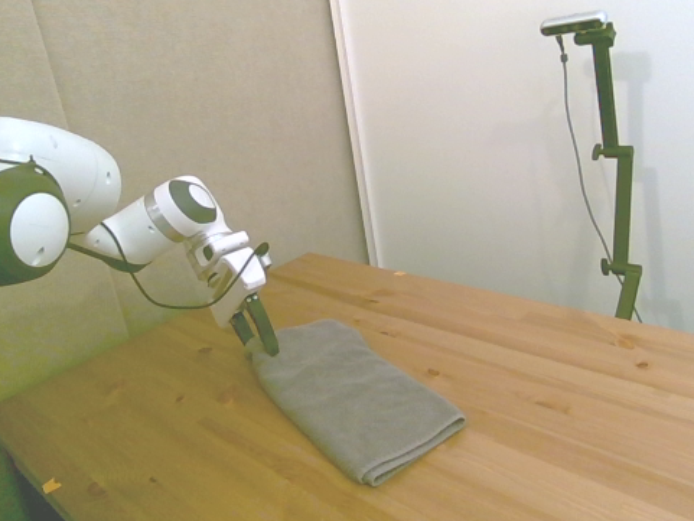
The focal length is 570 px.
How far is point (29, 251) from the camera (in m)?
0.514
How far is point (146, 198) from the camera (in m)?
0.897
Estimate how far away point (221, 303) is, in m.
0.987
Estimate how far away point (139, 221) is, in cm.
88.4
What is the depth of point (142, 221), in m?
0.884
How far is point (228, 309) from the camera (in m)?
0.969
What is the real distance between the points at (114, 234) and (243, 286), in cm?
21.0
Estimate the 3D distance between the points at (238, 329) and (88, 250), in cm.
27.9
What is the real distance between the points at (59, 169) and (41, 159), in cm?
2.5
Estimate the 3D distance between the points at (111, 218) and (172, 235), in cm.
9.9
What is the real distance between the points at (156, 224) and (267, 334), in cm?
24.4
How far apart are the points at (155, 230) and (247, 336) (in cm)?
24.3
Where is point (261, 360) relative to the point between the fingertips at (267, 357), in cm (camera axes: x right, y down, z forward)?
-1.6, 1.3, 2.7
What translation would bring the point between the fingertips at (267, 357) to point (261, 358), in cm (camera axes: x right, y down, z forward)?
-1.6, 1.1, 2.8
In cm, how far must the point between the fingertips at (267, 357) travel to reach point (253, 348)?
4.4
